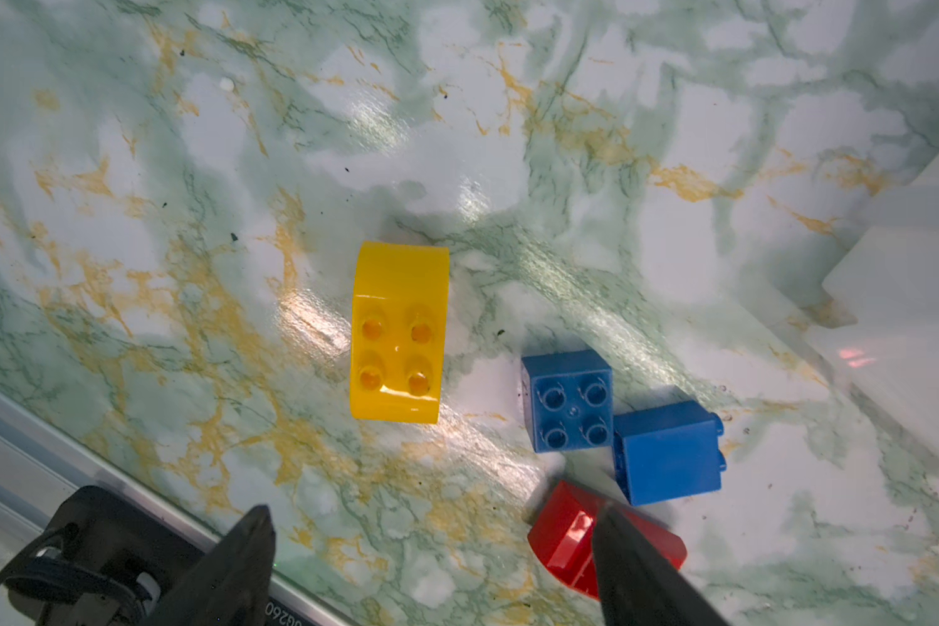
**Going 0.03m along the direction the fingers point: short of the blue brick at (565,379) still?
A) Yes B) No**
A)

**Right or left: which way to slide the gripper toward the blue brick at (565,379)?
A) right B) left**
A)

